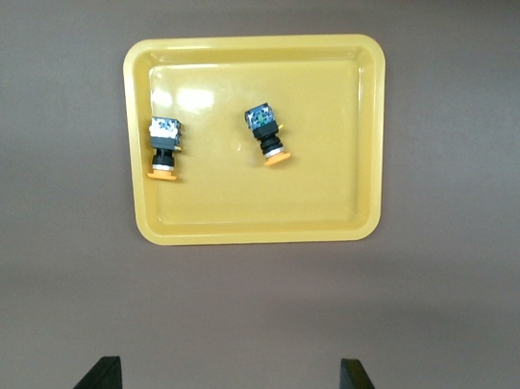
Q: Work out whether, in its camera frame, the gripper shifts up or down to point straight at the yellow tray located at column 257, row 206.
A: up
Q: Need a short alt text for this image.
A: Components in a yellow tray on a grey surface
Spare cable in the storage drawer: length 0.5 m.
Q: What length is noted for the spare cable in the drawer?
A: The spare cable is noted as 0.5 m long.
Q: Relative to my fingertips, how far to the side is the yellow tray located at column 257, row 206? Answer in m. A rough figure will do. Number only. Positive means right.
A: 0.01
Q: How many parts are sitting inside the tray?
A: Two parts
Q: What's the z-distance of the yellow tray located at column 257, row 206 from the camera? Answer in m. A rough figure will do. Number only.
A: 0.53
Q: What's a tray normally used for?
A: It's normally used for holding or carrying items together.
